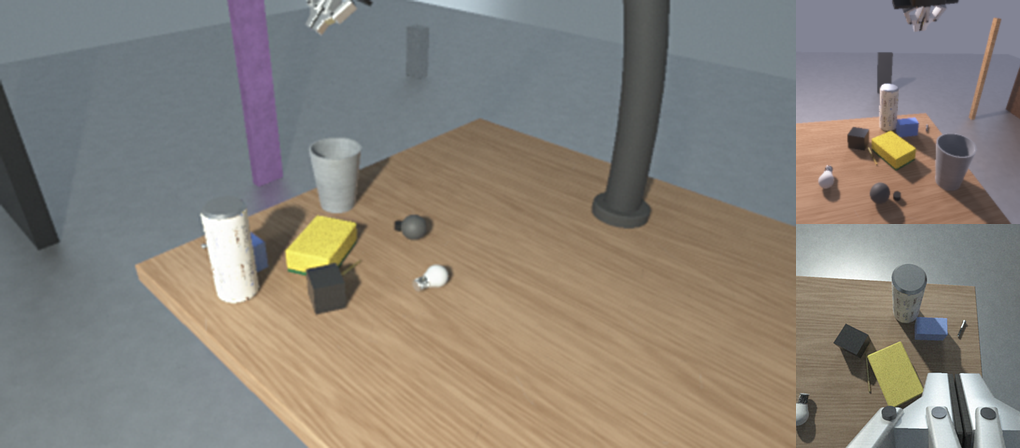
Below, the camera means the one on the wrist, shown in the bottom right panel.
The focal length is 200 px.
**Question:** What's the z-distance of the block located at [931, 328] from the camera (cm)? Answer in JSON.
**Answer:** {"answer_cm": 37.6}

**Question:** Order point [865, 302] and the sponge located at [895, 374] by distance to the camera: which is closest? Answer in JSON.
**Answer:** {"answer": "sponge located at [895, 374]"}

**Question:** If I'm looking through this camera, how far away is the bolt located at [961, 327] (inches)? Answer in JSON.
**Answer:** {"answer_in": 16.5}

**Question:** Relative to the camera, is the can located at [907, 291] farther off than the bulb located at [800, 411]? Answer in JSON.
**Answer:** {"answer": false}

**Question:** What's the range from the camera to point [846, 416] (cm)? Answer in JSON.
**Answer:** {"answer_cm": 37.0}

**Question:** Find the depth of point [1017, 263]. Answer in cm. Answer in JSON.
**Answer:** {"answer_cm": 145.1}

